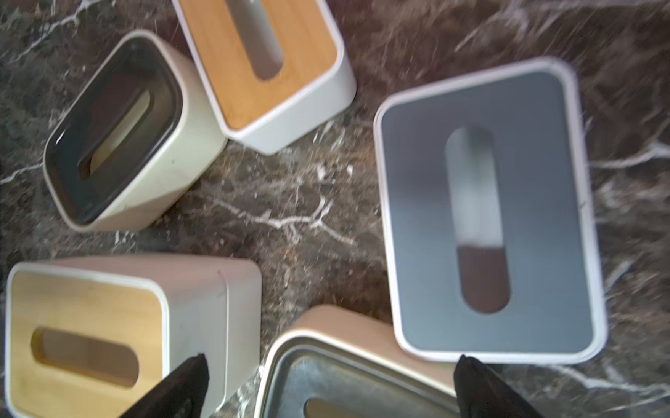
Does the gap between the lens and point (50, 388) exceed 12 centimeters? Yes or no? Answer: yes
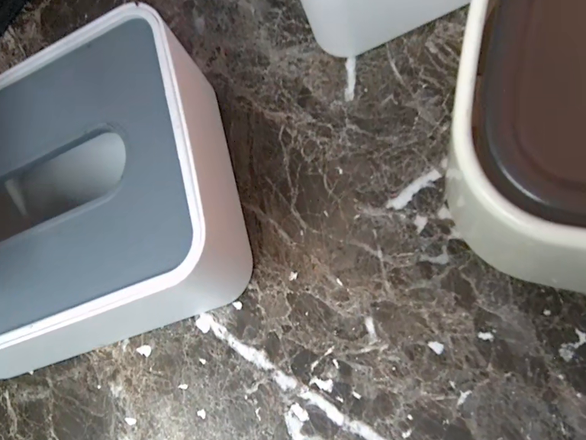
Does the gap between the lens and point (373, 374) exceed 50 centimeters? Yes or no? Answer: no
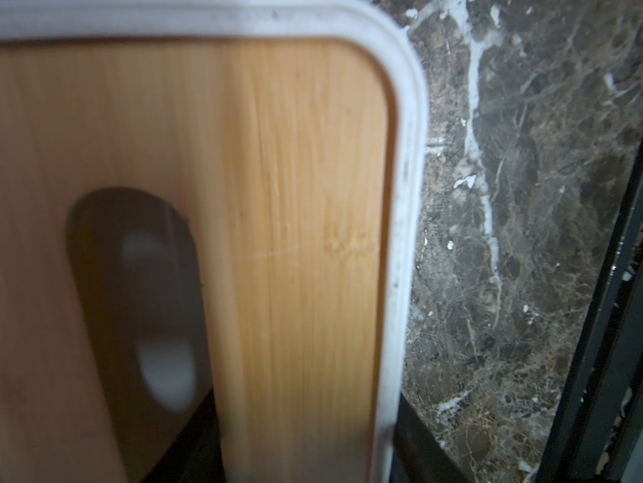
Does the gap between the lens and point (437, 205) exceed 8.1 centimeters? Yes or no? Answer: yes
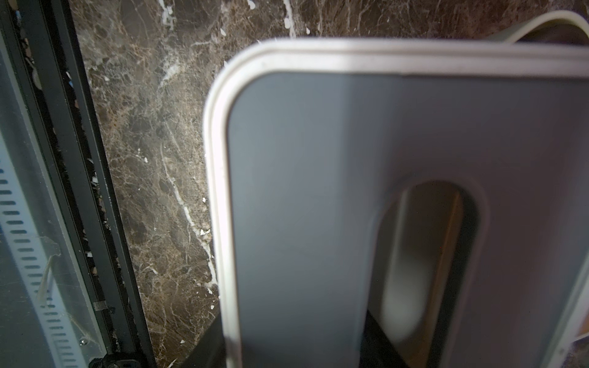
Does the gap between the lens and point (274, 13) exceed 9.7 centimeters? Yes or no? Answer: yes
